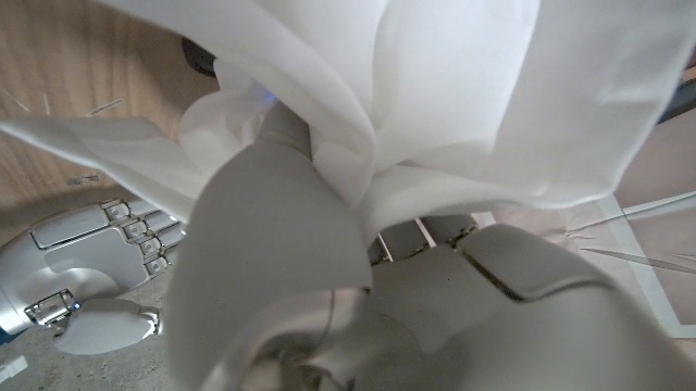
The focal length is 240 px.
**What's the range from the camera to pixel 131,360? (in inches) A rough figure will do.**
Approximately 23in.

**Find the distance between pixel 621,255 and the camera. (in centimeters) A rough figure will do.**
Approximately 33cm.

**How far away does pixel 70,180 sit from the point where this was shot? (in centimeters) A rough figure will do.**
Approximately 20cm.

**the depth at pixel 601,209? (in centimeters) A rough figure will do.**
Approximately 34cm.

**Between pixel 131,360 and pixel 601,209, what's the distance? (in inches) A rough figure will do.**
Approximately 38in.

